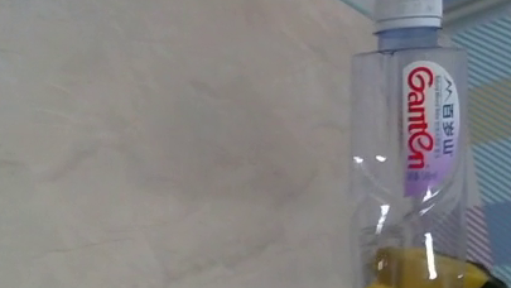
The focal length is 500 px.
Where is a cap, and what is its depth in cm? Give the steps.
Position in the image: (398, 8)
Endpoints: (373, 11), (441, 7)
Span in the image = √((441 - 373)² + (11 - 7)²) = 68 px
Actual span ≈ 3.2 cm
Distance = focal length · actual span / span in the image = 500 · 3.2 / 68 = 23.5 cm
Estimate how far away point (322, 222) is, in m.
0.531
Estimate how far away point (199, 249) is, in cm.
39.4
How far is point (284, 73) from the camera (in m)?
0.531
